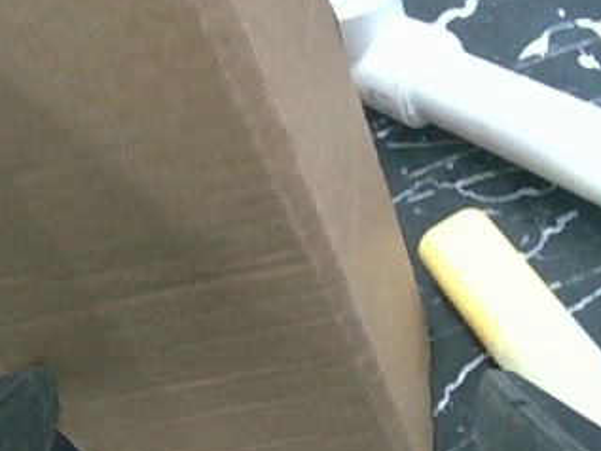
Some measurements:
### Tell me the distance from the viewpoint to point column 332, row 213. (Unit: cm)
~14.1 centimeters

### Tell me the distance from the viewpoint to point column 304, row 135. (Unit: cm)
~13.0 centimeters

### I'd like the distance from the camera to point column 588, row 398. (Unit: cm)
~20.4 centimeters

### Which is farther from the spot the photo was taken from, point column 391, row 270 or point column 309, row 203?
point column 391, row 270

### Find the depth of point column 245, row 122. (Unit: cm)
~11.4 centimeters

